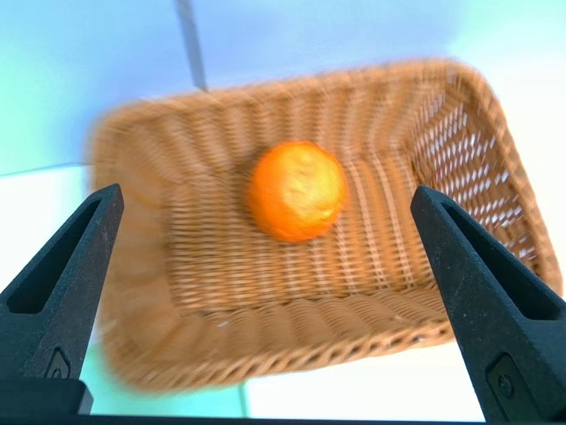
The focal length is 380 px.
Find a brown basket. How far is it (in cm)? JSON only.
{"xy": [233, 306], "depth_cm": 31.7}
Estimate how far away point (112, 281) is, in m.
0.261
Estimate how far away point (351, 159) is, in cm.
34.9
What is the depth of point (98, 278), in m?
0.096
